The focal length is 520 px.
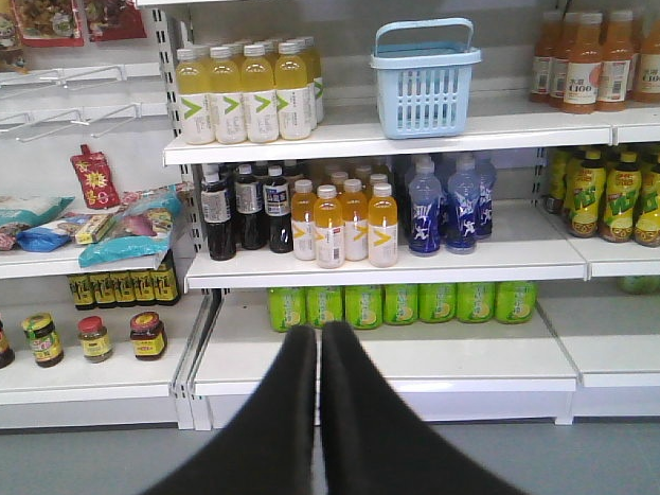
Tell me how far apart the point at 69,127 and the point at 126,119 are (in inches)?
5.85

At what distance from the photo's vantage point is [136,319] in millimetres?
1317

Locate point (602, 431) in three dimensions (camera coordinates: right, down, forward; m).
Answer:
(0.646, 0.438, 1.285)

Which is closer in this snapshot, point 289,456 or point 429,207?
point 289,456

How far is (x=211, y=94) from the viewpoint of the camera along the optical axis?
939 millimetres

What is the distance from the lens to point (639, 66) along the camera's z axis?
1.190 metres

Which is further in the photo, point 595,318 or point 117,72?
point 595,318

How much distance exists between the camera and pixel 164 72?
1.098 meters

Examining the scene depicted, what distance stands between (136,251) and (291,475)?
45.97 inches

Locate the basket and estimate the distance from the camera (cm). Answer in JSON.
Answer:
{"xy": [423, 78], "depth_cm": 96.4}

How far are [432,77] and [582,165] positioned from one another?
48.1cm

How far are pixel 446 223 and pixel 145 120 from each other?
78.4 centimetres

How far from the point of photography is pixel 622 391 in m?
1.254

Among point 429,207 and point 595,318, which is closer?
point 429,207

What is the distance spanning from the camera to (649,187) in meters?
1.172

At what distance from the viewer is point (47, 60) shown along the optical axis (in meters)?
1.238

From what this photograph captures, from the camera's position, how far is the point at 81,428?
1.334 meters

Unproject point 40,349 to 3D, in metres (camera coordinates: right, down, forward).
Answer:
(-0.724, 0.255, 1.308)
